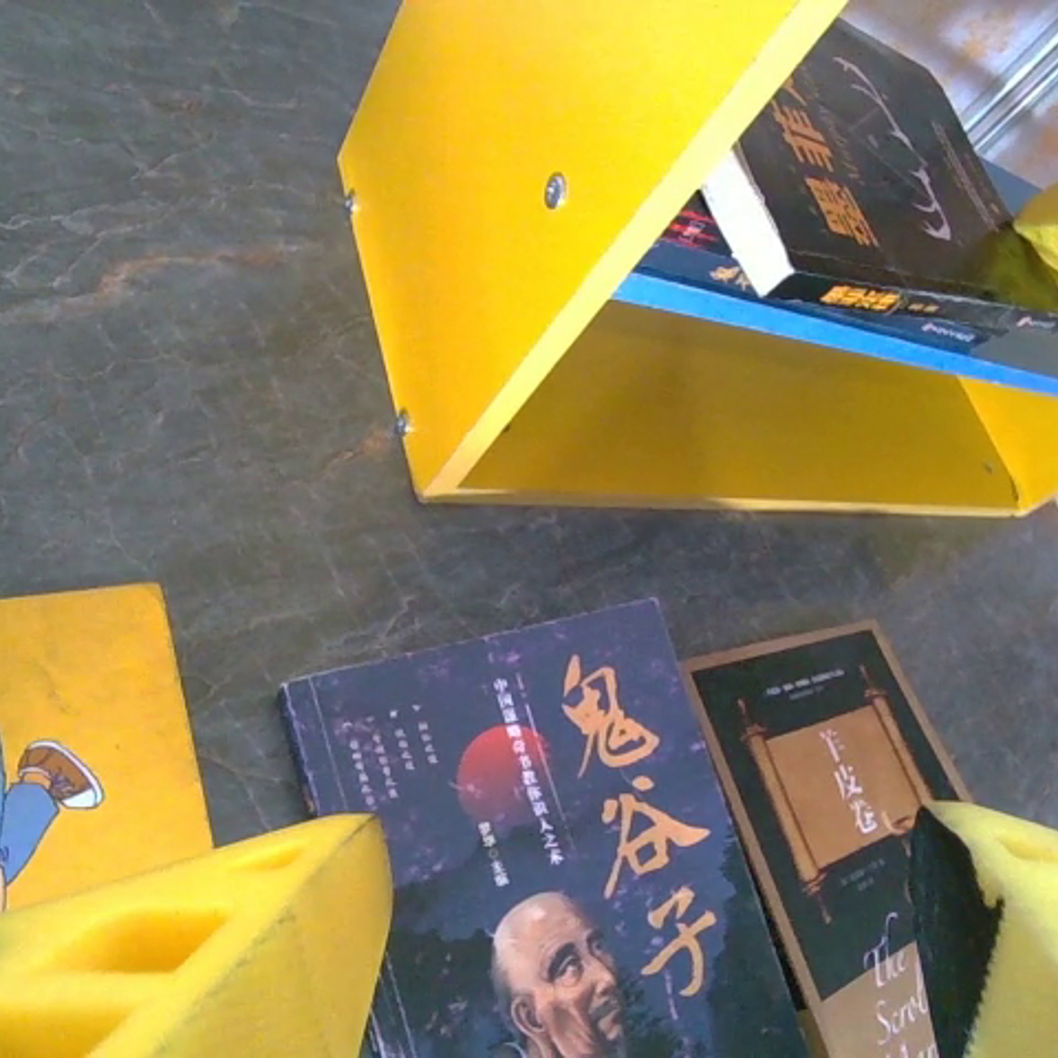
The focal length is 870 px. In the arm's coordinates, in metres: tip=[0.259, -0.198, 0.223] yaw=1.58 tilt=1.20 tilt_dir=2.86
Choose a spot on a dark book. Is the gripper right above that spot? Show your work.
Dark book: pixel (576, 909)
Spot straight below the gripper: (201, 1046)
Offset right in the image ≈ 0.105 m
Offset up in the image ≈ 0.047 m
Image right, in the arm's axes = (cos(yaw), sin(yaw)) = (cos(1.58), sin(1.58)) = (-0.009, 1.000)
Image up, in the arm's axes = (-sin(yaw), cos(yaw)) = (-1.000, -0.009)
Move = offset right × image right + offset up × image up = 0.105 × (-0.009, 1.000) + 0.047 × (-1.000, -0.009) = (-0.048, 0.105) m
Target = tip + move = (0.259, -0.198) + (-0.048, 0.105) = (0.211, -0.093) m
Length of the move = √((-0.048)² + 0.105²) = 0.115 m
Lined up (within 0.02 m)? 0.115 ≥ 0.02, so no
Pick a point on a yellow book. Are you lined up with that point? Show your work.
Yellow book: pixel (71, 761)
Spot straight below the gripper: (201, 1046)
Offset right in the image ≈ -0.055 m
Offset up in the image ≈ 0.062 m
Image right, in the arm's axes = (cos(yaw), sin(yaw)) = (cos(1.58), sin(1.58)) = (-0.009, 1.000)
Image up, in the arm's axes = (-sin(yaw), cos(yaw)) = (-1.000, -0.009)
Move = offset right × image right + offset up × image up = -0.055 × (-0.009, 1.000) + 0.062 × (-1.000, -0.009) = (-0.062, -0.056) m
Target = tip + move = (0.259, -0.198) + (-0.062, -0.056) = (0.197, -0.254) m
Length of the move = √((-0.062)² + (-0.056)²) = 0.084 m
Lined up (within 0.02 m)? 0.084 ≥ 0.02, so no
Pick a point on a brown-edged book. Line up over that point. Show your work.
Brown-edged book: pixel (832, 759)
Spot straight below the gripper: (201, 1046)
Offset right in the image ≈ 0.237 m
Offset up in the image ≈ 0.131 m
Image right, in the arm's axes = (cos(yaw), sin(yaw)) = (cos(1.58), sin(1.58)) = (-0.009, 1.000)
Image up, in the arm's axes = (-sin(yaw), cos(yaw)) = (-1.000, -0.009)
Move = offset right × image right + offset up × image up = 0.237 × (-0.009, 1.000) + 0.131 × (-1.000, -0.009) = (-0.133, 0.236) m
Target = tip + move = (0.259, -0.198) + (-0.133, 0.236) = (0.126, 0.038) m
Length of the move = √((-0.133)² + 0.236²) = 0.271 m
Lined up before moving (within 0.02 m)? 0.271 ≥ 0.02, so no
